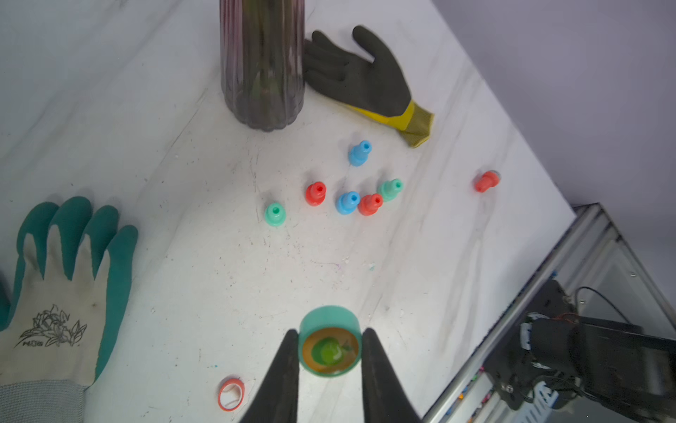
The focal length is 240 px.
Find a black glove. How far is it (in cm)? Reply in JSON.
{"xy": [369, 85], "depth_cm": 36.7}
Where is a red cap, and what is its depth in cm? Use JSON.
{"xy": [371, 201], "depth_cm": 31.0}
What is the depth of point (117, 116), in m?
0.282
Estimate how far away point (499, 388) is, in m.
0.336
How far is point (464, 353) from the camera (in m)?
0.339
